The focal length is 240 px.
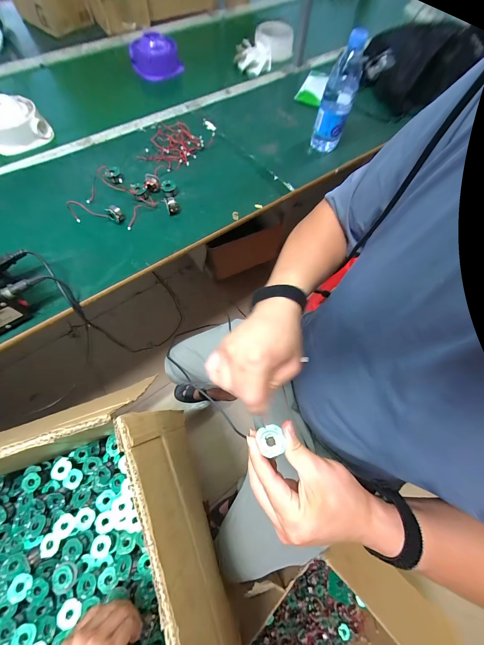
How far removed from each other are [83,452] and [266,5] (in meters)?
1.948

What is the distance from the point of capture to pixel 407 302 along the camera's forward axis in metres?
0.249

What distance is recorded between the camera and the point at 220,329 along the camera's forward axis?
0.640m

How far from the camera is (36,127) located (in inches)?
22.68

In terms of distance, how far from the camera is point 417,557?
22.5 cm

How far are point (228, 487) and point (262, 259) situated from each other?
111.5 centimetres

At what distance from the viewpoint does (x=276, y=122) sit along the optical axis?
696 millimetres

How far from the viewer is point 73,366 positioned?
1.194 metres

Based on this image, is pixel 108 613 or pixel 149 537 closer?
pixel 149 537

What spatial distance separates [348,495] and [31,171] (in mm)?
845

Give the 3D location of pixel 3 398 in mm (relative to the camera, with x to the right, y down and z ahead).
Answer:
(-1015, 326, 1025)

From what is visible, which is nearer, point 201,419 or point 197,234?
point 197,234

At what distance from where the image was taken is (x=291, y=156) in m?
0.637

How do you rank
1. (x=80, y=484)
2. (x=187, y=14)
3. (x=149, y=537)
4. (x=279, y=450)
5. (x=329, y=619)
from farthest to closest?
(x=187, y=14)
(x=329, y=619)
(x=80, y=484)
(x=149, y=537)
(x=279, y=450)

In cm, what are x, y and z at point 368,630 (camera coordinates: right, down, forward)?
(40.6, 98.4, 76.9)

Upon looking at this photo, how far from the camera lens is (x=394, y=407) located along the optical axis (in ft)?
0.938

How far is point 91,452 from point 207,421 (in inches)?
26.26

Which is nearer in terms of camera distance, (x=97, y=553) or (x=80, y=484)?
(x=97, y=553)

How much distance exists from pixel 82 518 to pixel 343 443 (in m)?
0.474

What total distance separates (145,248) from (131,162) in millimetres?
255

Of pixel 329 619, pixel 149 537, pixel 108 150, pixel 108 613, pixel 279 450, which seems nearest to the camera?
pixel 279 450

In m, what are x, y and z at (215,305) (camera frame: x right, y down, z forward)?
(-0.161, -0.104, 1.484)

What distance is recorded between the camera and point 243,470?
106.8cm
